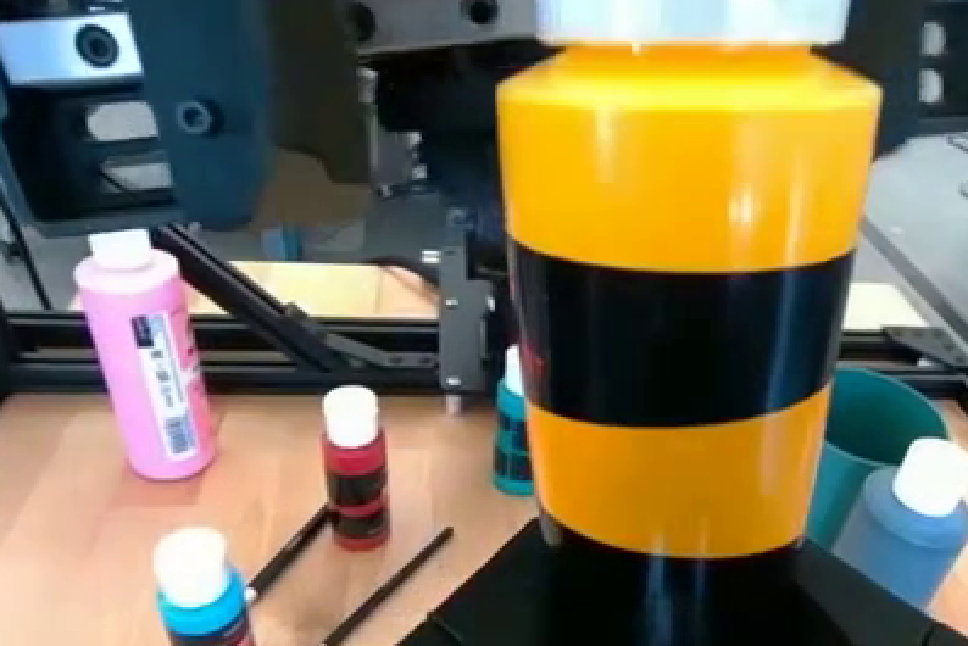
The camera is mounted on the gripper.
<question>If the white cap near (937, 471) rolls and bumps the red bottle near (352, 410), does the red bottle near (352, 410) get pushed left or right as the camera sees it?
[a] left
[b] right</question>
<answer>[a] left</answer>
<question>If the items were listed from top to bottom as they appear in the image, would the white cap near (937, 471) come before the yellow bottle near (686, 132)?
[a] yes
[b] no</question>
<answer>[b] no</answer>
<question>To stretch a string straight from the camera to one object, which needs the shorter string, the white cap near (937, 471) or the yellow bottle near (686, 132)?
[a] the white cap
[b] the yellow bottle</question>
<answer>[b] the yellow bottle</answer>
<question>A list of the two items meant to run from right to left was accidentally written left to right. Which item heads that mistaken list, the white cap near (937, 471) or the red bottle near (352, 410)?
[a] the red bottle
[b] the white cap</question>
<answer>[a] the red bottle</answer>
<question>Between the yellow bottle near (686, 132) and the image centre, which has the smaller pixel x-coordinate, the object or the centre?
[a] the centre
[b] the object</question>
<answer>[a] the centre</answer>
